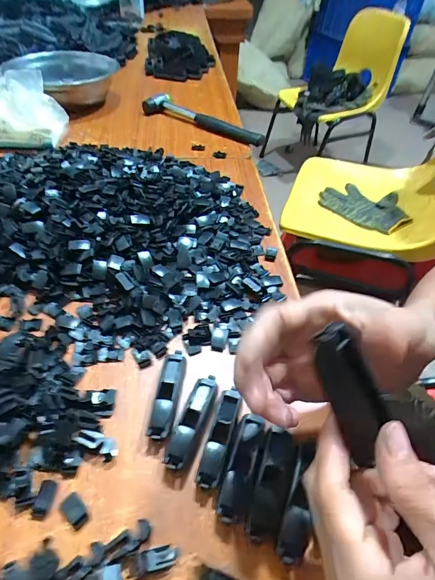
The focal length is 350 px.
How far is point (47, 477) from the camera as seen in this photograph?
22.0 centimetres

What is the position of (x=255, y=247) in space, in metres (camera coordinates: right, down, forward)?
(0.041, -0.046, 0.387)

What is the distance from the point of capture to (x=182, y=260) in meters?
0.35

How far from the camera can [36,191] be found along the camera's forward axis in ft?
1.24

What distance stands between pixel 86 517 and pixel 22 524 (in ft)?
0.13

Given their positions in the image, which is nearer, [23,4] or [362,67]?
[23,4]

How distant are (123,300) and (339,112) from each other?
161.9cm

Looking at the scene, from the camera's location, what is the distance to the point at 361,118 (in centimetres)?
168.9

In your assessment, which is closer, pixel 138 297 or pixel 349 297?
pixel 349 297

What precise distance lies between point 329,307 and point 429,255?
1.942ft

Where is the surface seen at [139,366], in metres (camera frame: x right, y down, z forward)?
(-0.063, 0.063, 0.281)

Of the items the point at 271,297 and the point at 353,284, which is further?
the point at 353,284

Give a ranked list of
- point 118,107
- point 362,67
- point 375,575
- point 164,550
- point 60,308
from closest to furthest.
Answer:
point 375,575, point 164,550, point 60,308, point 118,107, point 362,67

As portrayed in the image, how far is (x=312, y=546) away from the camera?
8.09 inches

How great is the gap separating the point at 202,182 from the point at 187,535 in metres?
0.37

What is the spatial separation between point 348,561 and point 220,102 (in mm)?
746

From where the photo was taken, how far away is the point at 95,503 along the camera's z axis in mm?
215

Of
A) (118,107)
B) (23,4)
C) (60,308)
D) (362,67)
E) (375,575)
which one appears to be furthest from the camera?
(362,67)

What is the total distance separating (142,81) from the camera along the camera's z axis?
0.79 metres

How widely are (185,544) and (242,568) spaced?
0.03 meters

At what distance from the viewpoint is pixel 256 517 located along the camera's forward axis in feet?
0.67

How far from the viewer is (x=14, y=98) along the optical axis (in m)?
0.49

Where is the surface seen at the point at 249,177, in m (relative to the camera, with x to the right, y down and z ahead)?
(0.043, -0.156, 0.496)
